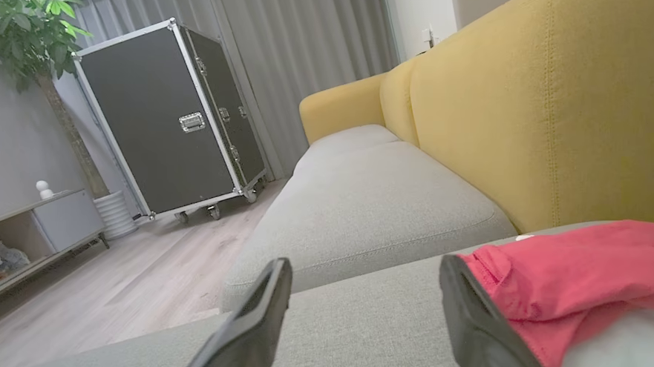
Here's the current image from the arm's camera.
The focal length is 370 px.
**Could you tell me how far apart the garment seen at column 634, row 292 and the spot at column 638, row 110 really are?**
~0.45 meters.

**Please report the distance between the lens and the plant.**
~2.80 meters.

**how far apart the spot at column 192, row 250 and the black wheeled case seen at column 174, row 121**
~0.95 meters.

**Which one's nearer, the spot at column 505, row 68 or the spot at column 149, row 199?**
The spot at column 505, row 68.

